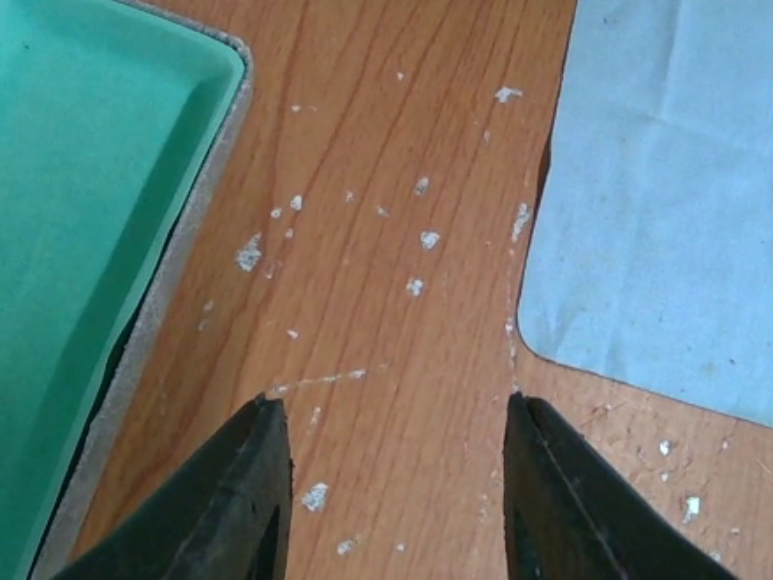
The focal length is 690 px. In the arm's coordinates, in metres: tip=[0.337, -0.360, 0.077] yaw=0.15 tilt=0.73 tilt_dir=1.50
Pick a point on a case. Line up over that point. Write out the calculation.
Case: pixel (23, 240)
Going straight down, the gripper lands at: (342, 420)
Offset right in the picture ≈ -0.073 m
Offset up in the picture ≈ 0.038 m
Picture right, in the arm's axes = (cos(yaw), sin(yaw)) = (cos(0.15), sin(0.15)) = (0.989, 0.149)
Picture up, in the arm's axes = (-sin(yaw), cos(yaw)) = (-0.149, 0.989)
Move = offset right × picture right + offset up × picture up = -0.073 × (0.989, 0.149) + 0.038 × (-0.149, 0.989) = (-0.078, 0.027) m
New position = tip + move = (0.337, -0.360) + (-0.078, 0.027) = (0.259, -0.333) m
Distance to move = √((-0.078)² + 0.027²) = 0.083 m
Lined up before moving (within 0.02 m)? 0.083 ≥ 0.02, so no
